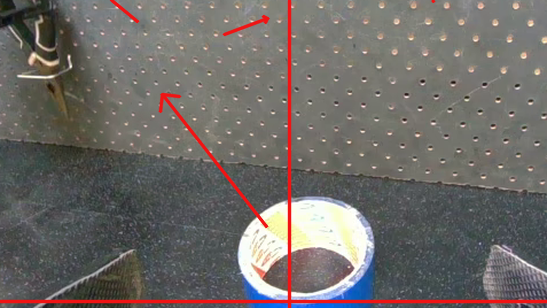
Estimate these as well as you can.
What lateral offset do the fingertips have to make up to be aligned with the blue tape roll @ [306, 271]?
Around 0.8 centimetres left.
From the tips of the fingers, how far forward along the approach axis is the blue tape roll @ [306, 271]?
Roughly 13.1 centimetres.
